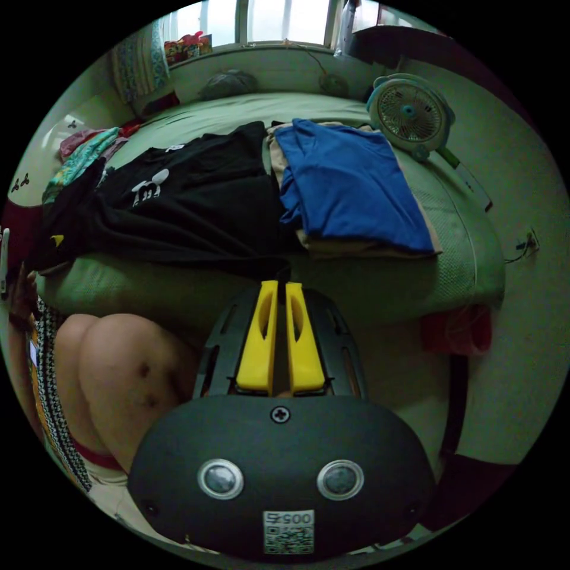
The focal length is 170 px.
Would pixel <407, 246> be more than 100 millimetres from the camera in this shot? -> Yes
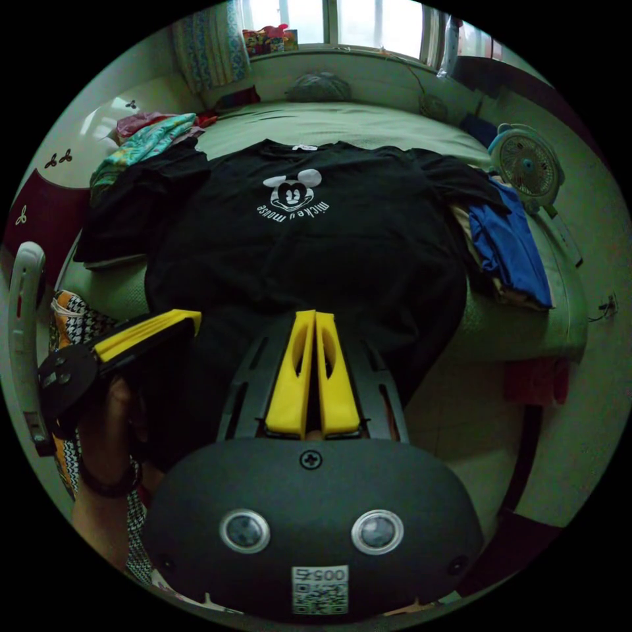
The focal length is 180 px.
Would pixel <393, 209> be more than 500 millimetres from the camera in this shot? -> No
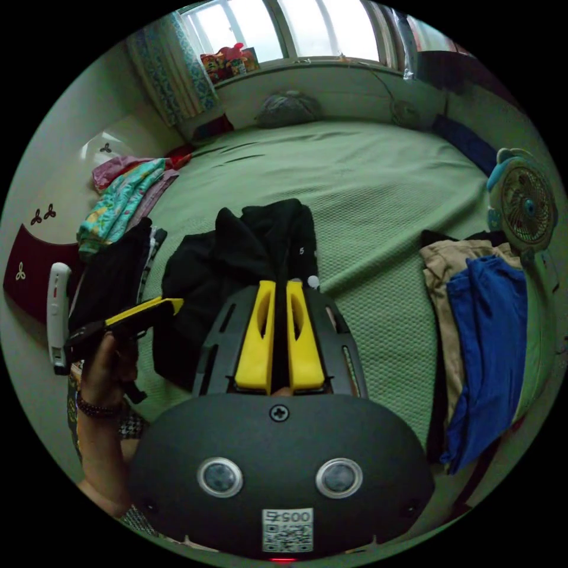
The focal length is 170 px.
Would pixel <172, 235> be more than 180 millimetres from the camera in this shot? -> Yes
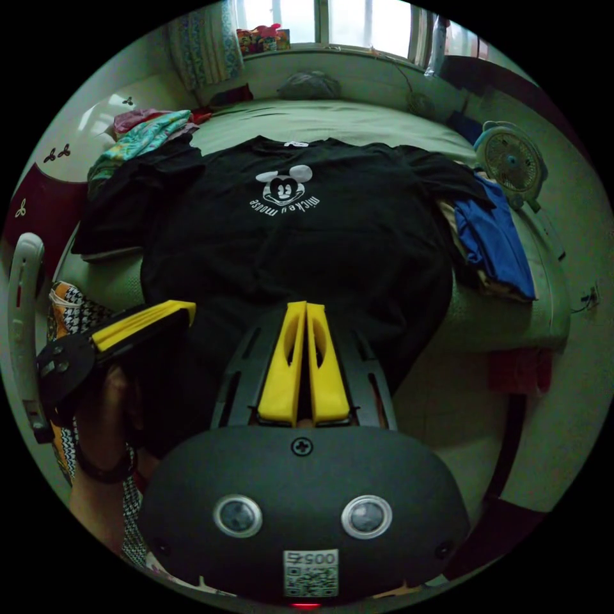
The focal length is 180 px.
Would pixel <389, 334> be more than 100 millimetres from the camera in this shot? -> Yes
